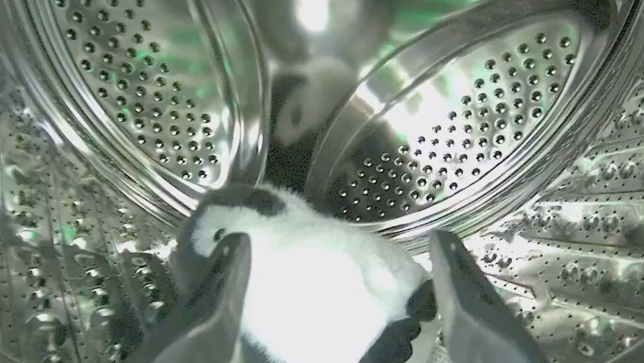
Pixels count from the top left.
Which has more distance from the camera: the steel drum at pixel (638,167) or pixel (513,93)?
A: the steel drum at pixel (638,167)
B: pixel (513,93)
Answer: B
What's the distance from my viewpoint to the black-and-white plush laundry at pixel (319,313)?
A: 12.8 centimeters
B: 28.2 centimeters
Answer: B
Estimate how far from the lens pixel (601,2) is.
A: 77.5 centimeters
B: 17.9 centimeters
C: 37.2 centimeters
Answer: C
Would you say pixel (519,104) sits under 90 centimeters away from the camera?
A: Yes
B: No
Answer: A
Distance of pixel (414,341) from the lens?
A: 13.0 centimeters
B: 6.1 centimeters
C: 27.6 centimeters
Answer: C
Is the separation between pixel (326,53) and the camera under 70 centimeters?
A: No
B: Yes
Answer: B
